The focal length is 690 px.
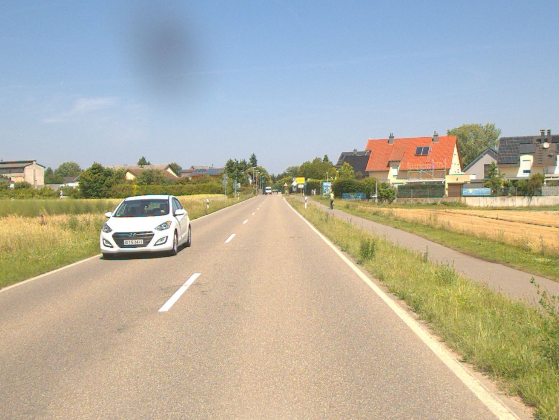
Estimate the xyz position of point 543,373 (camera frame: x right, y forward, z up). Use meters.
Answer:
(2.03, 5.28, -1.20)

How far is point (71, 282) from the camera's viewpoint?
12.3 meters

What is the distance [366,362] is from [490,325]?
168 cm

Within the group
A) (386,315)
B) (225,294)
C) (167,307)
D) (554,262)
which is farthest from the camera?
(554,262)

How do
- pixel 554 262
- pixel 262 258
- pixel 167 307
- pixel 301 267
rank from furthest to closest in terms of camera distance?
pixel 554 262 → pixel 262 258 → pixel 301 267 → pixel 167 307

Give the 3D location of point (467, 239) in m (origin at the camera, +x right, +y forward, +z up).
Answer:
(6.98, 25.42, -1.06)

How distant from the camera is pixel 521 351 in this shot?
562 centimetres

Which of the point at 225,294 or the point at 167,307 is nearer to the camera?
the point at 167,307

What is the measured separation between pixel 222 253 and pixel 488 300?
27.7ft

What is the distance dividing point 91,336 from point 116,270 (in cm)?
640

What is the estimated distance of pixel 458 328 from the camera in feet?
23.3

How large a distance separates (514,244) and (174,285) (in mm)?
14755

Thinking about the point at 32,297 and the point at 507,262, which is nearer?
the point at 32,297

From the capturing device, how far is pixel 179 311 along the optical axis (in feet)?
28.7

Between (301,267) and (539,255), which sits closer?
(301,267)

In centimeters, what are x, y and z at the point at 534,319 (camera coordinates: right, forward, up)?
(273, 734, -111)

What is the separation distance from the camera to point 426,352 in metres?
6.61

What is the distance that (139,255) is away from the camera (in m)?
17.3

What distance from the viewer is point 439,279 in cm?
1096

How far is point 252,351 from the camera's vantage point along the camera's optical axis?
661 cm

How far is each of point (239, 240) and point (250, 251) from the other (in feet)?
12.3

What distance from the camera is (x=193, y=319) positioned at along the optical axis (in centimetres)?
834

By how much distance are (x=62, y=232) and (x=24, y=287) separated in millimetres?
10043
